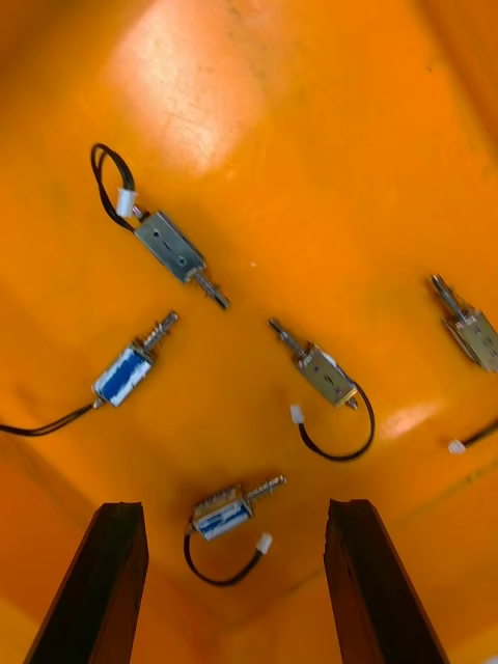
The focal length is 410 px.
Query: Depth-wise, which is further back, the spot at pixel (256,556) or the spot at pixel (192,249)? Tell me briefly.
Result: The spot at pixel (256,556) lies farther out.
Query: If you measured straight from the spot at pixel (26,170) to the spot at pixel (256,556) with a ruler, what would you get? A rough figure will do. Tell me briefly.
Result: They're about 0.21 m apart.
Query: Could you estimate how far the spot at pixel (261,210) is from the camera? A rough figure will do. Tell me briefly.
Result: That's 0.18 m.
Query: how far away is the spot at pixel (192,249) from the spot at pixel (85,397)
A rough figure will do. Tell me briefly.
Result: 0.10 m
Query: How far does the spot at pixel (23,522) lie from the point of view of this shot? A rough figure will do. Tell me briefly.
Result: Looks like 0.18 m.
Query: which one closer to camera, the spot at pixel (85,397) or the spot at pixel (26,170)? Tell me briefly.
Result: That would be the spot at pixel (26,170).
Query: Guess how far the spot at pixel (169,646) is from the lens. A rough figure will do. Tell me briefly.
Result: 0.21 m from the camera.
